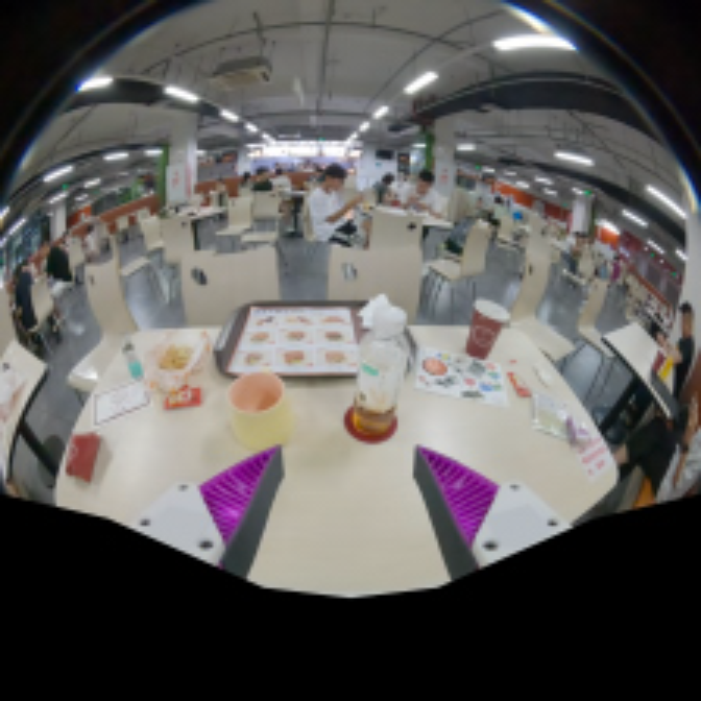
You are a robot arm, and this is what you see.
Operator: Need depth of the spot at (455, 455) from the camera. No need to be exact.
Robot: Measured from the camera, the spot at (455, 455) is 40cm away.
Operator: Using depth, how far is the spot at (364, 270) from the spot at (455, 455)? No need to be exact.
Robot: Taking depth into account, the spot at (364, 270) and the spot at (455, 455) are 67cm apart.
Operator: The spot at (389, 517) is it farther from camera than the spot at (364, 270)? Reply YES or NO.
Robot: NO
